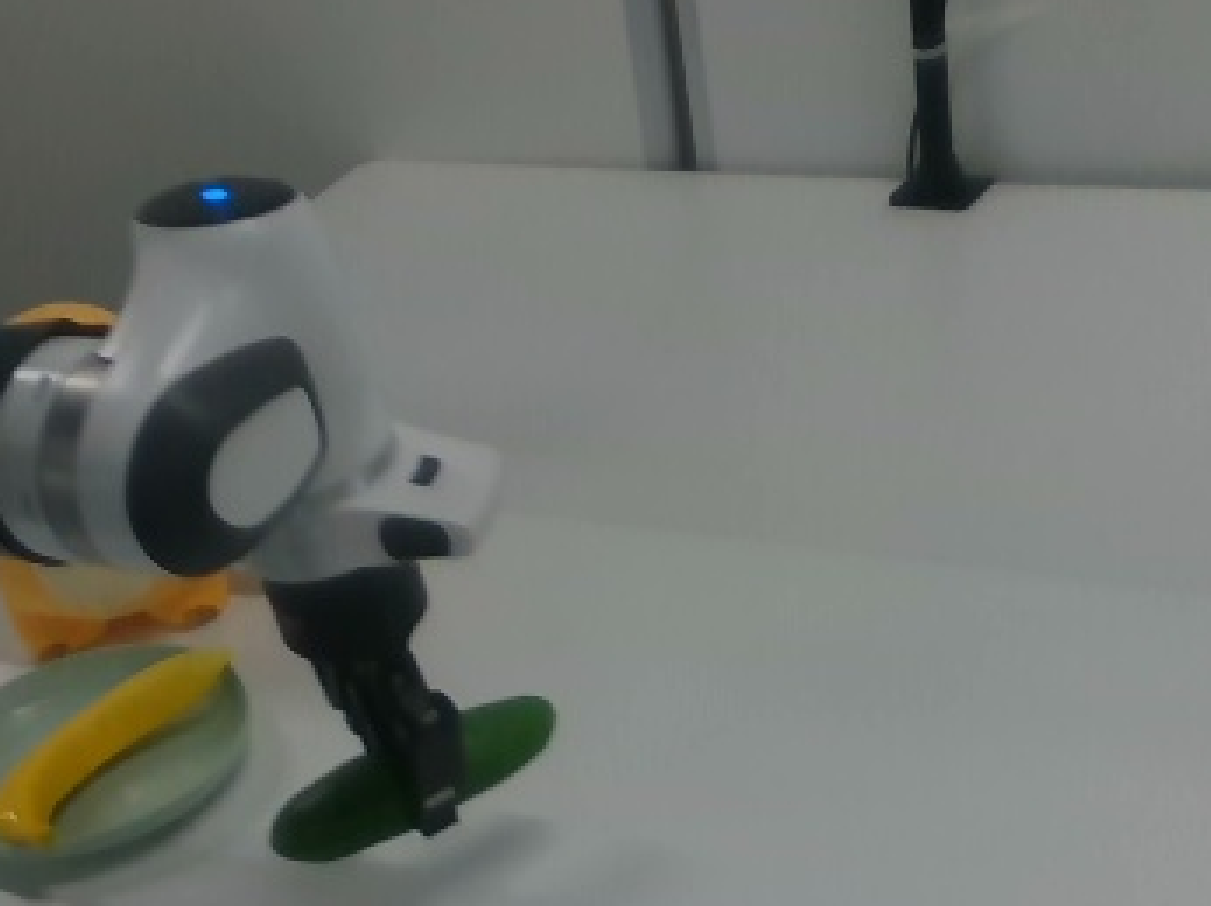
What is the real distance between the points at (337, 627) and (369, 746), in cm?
13.0
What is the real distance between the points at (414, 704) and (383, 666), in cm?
2.4
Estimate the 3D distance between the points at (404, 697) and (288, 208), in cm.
24.7
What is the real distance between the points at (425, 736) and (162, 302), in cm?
25.0
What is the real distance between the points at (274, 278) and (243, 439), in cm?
7.5
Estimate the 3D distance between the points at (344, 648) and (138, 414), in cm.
20.0
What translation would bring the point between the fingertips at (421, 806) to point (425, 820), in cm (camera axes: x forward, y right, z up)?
-3.3, 0.5, -0.4
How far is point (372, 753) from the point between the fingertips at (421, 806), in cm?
3.8
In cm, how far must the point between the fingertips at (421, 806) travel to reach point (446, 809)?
4.2
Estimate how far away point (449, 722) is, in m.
1.011
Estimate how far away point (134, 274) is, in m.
0.875
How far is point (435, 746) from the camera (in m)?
1.017
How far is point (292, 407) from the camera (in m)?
0.882
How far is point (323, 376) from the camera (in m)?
0.918
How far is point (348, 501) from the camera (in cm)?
94.8
